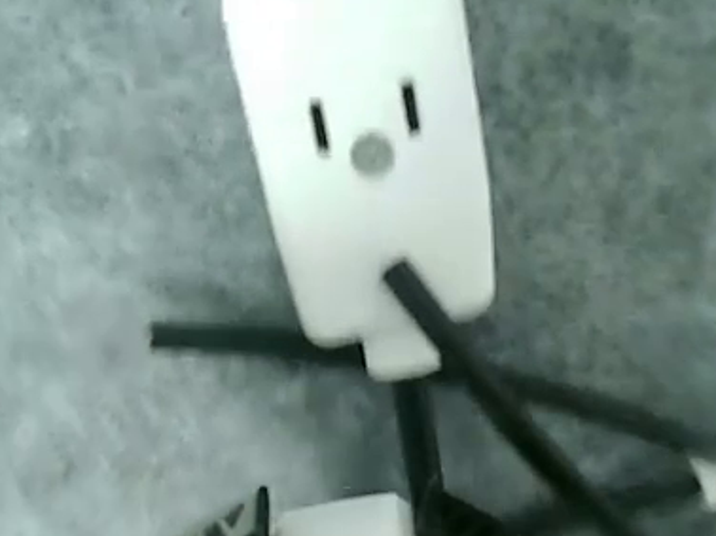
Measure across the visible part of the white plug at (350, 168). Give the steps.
Actual size ≈ 2.9 cm
Edges: (263, 186), (482, 143)
Apparent size = √((482 - 263)² + (186 - 143)²) = 223 px
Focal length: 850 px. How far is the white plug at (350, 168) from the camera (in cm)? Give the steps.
Depth = focal length × actual size / apparent size = 850 × 2.9 / 223 = 11.1 cm
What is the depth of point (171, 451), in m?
0.145
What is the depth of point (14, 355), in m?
0.140
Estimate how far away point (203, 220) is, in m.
0.136
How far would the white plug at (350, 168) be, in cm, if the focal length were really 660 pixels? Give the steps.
Depth = focal length × actual size / apparent size = 660 × 2.9 / 223 = 8.6 cm
